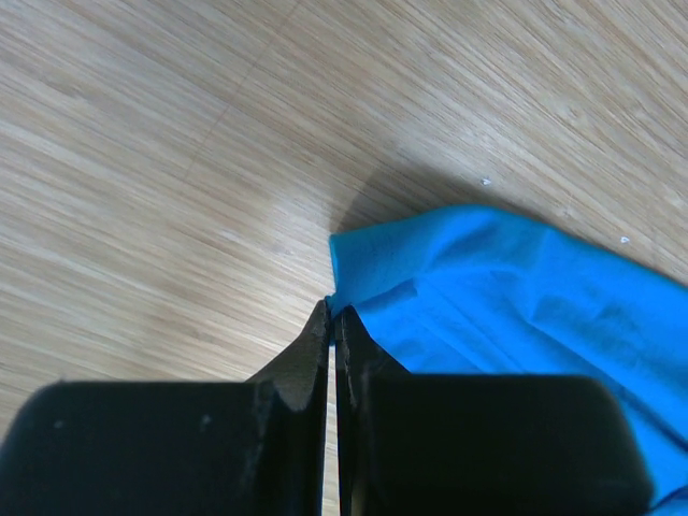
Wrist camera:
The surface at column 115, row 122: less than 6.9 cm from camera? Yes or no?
no
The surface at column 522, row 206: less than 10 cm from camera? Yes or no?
no
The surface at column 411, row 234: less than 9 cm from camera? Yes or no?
no
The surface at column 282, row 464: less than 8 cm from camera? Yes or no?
yes
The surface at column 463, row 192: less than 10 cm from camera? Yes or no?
no
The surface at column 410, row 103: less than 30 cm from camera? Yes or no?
yes
